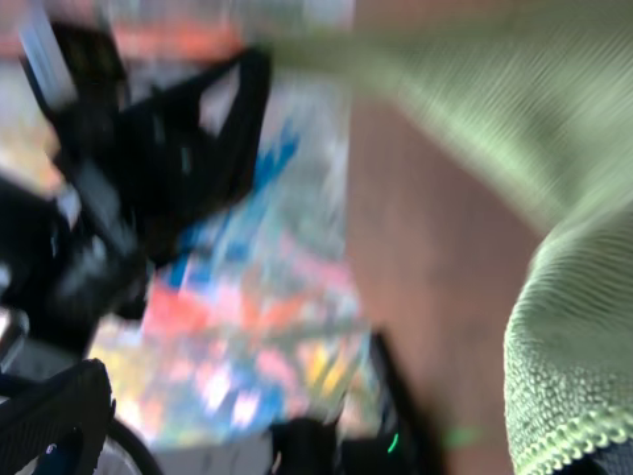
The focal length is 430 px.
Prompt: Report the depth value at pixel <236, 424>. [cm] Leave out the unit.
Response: 157.2

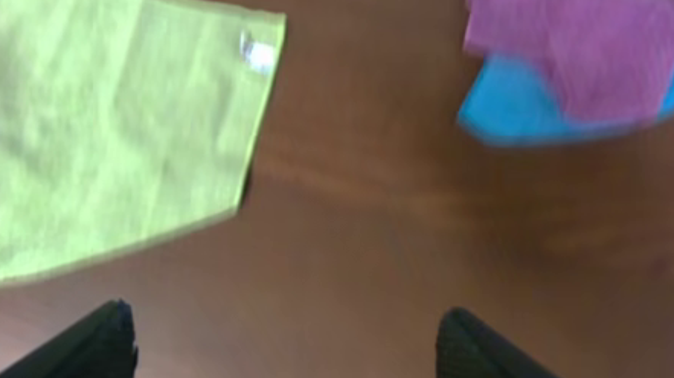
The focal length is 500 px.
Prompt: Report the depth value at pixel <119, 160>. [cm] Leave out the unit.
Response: 41.2

